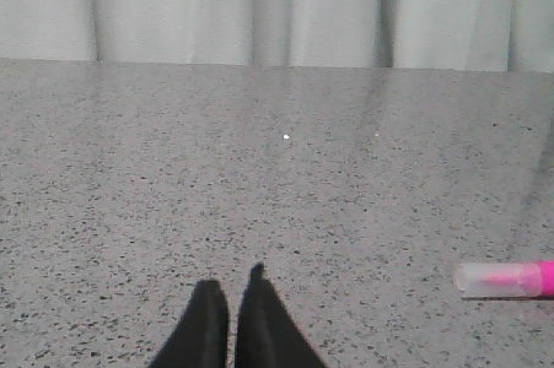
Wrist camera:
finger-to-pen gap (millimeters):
207
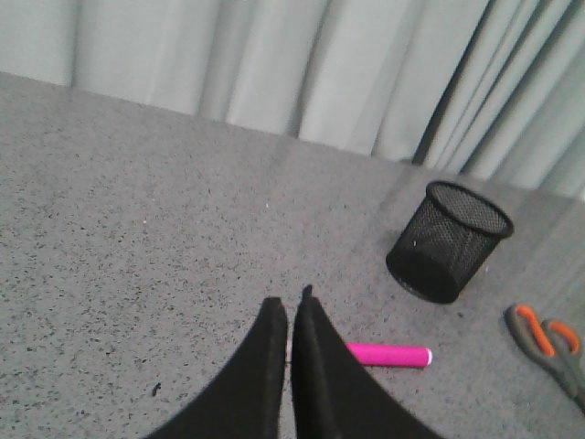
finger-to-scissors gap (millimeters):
427
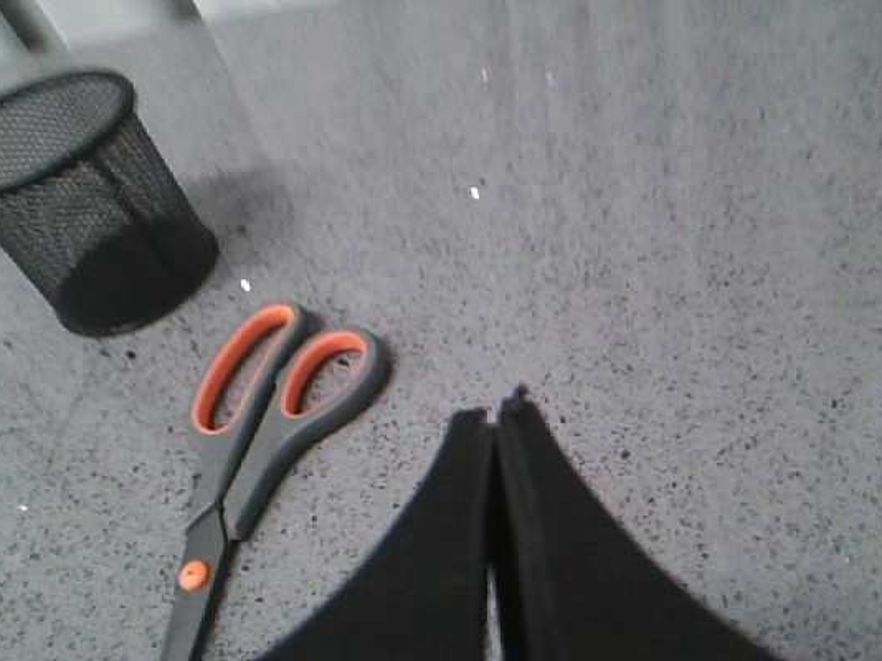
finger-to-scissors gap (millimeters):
214
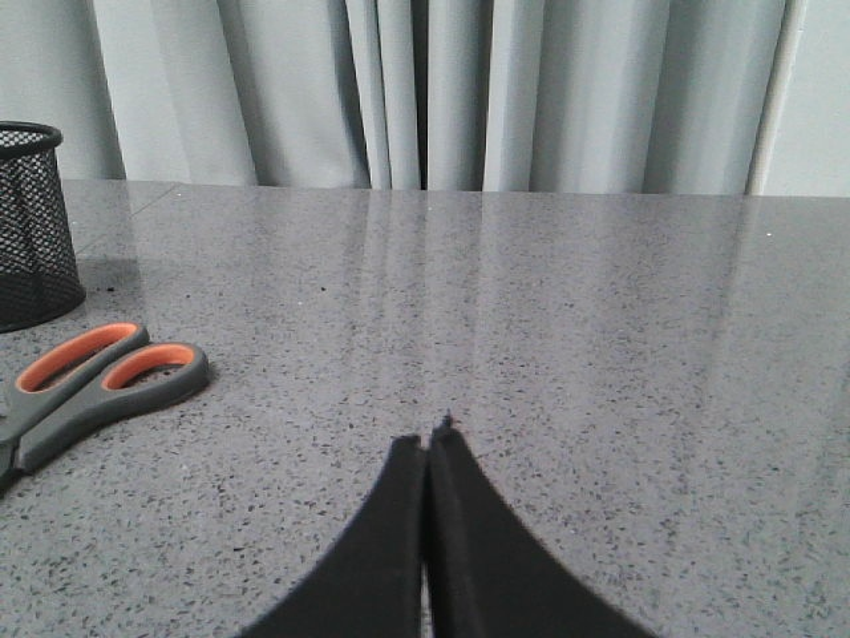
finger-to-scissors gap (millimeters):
226
